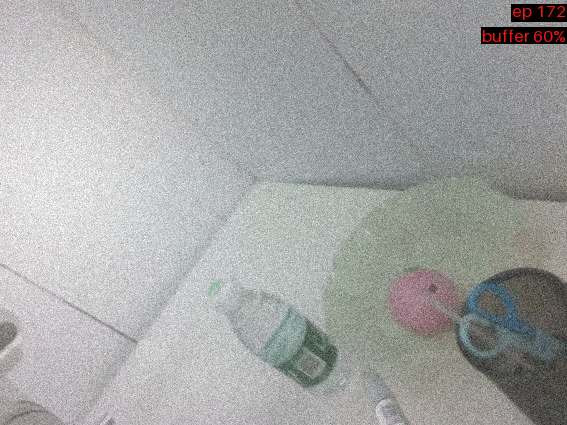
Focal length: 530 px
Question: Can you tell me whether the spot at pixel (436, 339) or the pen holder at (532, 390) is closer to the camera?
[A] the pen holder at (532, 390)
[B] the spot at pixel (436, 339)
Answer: A

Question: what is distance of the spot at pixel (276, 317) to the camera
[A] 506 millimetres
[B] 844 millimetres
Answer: A

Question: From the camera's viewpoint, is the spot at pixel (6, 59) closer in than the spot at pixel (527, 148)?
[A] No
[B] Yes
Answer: A

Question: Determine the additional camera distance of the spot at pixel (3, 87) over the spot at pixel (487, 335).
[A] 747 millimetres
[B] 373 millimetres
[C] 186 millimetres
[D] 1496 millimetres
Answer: B

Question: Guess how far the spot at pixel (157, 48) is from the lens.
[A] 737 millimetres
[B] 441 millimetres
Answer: A

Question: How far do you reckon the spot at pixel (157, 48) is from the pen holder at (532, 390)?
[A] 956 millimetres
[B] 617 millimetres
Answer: B

